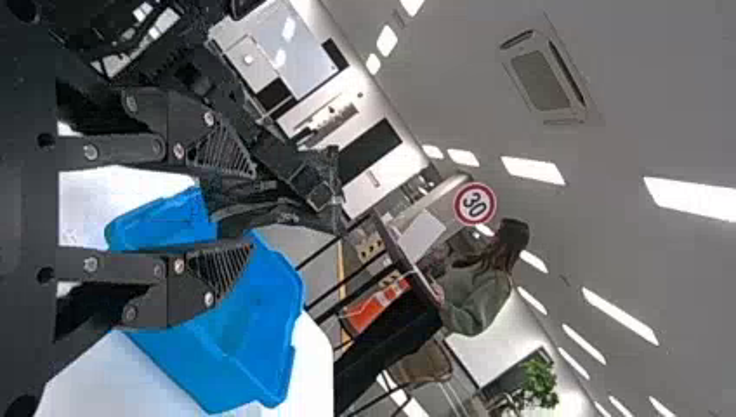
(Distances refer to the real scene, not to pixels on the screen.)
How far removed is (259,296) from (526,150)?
413.0cm

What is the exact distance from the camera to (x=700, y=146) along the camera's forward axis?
2243mm

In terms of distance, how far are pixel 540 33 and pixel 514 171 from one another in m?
2.353

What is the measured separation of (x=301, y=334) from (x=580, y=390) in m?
8.441

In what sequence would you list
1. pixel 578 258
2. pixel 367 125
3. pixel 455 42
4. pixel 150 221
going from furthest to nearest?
pixel 367 125, pixel 578 258, pixel 455 42, pixel 150 221

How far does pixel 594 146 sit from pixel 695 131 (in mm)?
933

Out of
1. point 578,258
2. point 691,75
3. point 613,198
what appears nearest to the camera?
point 691,75

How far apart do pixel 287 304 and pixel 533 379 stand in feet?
26.320

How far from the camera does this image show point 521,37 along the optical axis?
2962 millimetres

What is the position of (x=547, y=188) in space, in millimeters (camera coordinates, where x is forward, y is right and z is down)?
(4360, 2025, -214)

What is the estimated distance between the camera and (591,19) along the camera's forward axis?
92.51 inches

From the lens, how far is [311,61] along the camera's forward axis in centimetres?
652.1

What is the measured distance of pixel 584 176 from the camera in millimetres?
3542

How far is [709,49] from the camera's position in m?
1.859

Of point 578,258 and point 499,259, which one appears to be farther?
point 578,258

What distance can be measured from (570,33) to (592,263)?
116.55 inches

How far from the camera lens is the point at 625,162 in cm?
292.1

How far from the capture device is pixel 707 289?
3052mm

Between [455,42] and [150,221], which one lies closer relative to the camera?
[150,221]

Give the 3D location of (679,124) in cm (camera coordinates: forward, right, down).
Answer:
(227.3, 186.6, -50.4)

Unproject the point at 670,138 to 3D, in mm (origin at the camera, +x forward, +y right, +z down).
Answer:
(2396, 1911, -442)

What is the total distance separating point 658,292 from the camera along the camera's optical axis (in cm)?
367.7

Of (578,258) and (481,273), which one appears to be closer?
(481,273)
